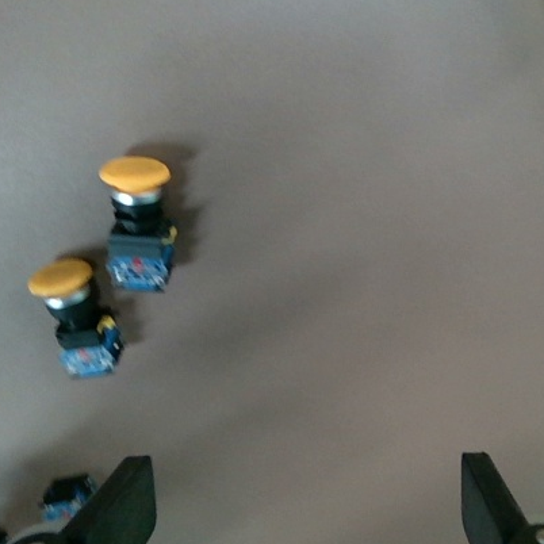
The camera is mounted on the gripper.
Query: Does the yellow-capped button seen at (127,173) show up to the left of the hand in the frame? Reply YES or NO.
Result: YES
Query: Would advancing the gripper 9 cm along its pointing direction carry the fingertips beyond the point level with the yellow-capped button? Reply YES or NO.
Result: NO
